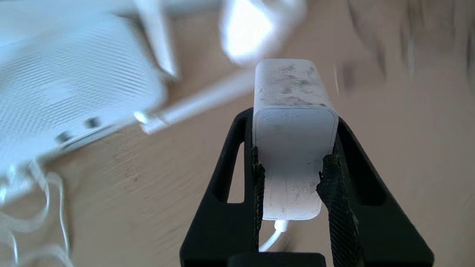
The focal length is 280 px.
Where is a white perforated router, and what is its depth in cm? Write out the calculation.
Position in the image: (71, 78)
Endpoints: (39, 35), (79, 146)
Size in the image = √((79 − 39)² + (146 − 35)²) = 118 px
Actual size ≈ 13.1 cm
Distance = focal length × actual size / size in the image = 280 × 13.1 / 118 = 31.1 cm
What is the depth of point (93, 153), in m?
0.332
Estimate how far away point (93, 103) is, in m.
0.321
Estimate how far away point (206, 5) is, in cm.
41.0
